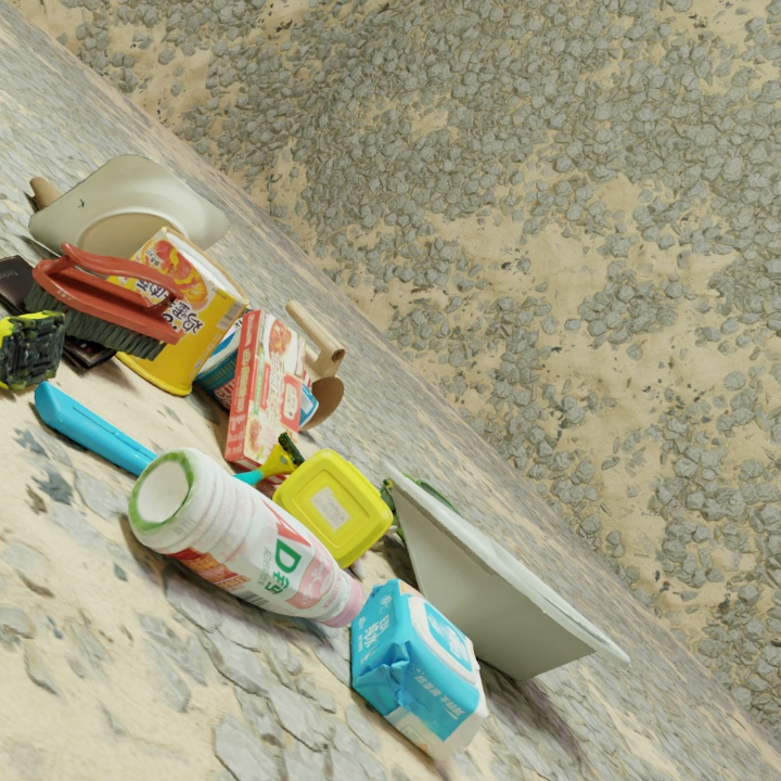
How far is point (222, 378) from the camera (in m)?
0.973
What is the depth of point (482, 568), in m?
0.935
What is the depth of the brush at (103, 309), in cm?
80.6
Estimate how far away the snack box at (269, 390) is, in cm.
93.9
